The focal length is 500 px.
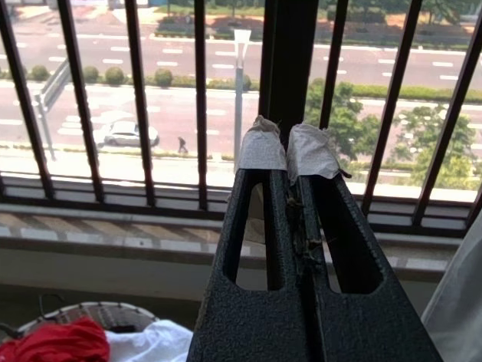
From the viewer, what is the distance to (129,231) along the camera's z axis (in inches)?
46.90

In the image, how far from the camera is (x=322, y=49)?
0.939 metres

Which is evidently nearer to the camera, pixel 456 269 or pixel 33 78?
pixel 456 269

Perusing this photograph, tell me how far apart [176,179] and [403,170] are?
0.529 metres

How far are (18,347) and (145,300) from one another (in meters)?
0.497

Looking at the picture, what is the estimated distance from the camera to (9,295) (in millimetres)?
1360

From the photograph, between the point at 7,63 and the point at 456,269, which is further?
the point at 7,63

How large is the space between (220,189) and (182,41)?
14.95 inches

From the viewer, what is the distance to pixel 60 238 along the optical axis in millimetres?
1175

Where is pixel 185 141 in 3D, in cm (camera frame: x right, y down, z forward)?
(-12.5, -9.1, 113.2)

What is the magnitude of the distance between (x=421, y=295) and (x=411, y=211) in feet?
0.634

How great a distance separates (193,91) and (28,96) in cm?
34.7

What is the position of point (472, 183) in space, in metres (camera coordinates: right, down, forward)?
(0.524, 0.003, 1.129)

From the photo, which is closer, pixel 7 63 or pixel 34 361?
pixel 34 361

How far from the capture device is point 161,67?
0.999 m

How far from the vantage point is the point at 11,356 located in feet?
2.694

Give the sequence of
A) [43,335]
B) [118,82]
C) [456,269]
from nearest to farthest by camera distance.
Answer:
[456,269] → [43,335] → [118,82]

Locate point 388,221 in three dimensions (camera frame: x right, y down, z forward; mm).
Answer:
(340, 91, 1152)

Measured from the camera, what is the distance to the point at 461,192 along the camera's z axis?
1151mm

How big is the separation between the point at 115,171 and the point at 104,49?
331 mm

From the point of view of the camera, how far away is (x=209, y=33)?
93.9cm

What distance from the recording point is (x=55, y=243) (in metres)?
1.179

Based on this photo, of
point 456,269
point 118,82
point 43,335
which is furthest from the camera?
point 118,82
